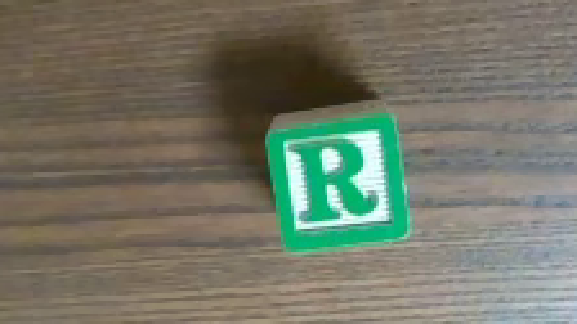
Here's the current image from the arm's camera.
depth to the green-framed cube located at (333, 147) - 0.20 m
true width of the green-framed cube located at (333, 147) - 0.03 m
